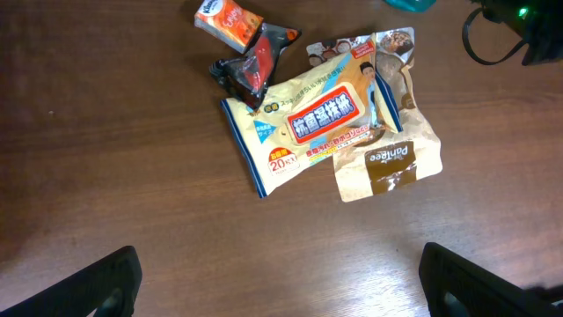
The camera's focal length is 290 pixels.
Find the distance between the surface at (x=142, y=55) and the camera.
~14.4 inches

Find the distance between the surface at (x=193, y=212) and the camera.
~14.3 inches

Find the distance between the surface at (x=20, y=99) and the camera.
~13.1 inches

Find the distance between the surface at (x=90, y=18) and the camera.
~14.0 inches

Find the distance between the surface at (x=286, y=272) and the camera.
~15.1 inches

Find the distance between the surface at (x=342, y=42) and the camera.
~16.1 inches

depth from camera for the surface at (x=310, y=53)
~16.0 inches

